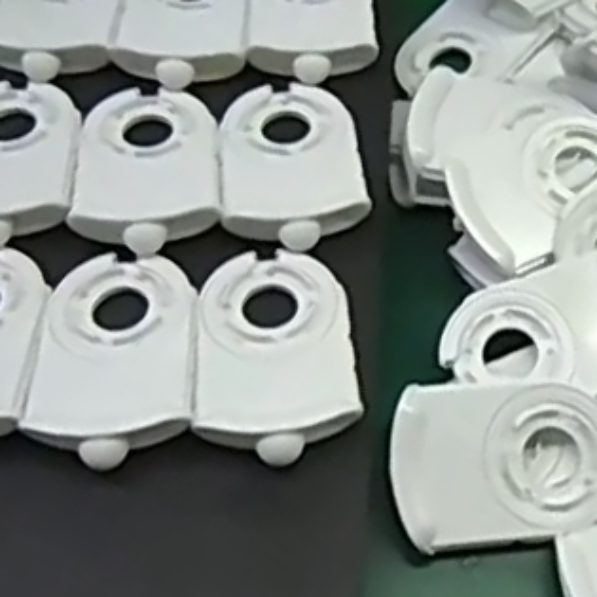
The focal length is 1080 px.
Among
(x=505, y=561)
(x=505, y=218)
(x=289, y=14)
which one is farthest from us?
(x=289, y=14)

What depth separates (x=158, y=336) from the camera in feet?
1.339

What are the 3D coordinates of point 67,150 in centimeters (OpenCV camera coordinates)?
(-9.5, -6.2, 45.4)

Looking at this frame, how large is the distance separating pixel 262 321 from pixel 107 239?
7.2 cm

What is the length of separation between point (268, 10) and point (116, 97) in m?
0.083

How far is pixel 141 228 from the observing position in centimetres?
42.5

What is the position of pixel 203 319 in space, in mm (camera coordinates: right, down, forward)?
(-35, 7, 411)

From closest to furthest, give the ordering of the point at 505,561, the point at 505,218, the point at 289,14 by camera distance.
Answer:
the point at 505,561 < the point at 505,218 < the point at 289,14

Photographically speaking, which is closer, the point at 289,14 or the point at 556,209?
the point at 556,209

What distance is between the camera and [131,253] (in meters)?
0.433

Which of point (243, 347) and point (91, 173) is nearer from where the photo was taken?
point (243, 347)

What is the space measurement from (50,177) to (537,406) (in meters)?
0.214

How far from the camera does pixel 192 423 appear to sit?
383 mm

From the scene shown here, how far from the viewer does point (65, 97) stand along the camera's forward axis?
476 millimetres

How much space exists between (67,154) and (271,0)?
0.125 meters

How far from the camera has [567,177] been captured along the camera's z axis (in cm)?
45.5

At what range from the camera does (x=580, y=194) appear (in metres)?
0.440

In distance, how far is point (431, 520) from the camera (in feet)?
1.283

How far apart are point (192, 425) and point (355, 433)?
0.188 feet

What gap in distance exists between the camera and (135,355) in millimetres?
403

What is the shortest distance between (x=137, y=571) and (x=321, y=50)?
0.765 ft

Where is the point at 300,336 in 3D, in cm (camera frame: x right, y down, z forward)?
(0.1, 1.4, 40.6)
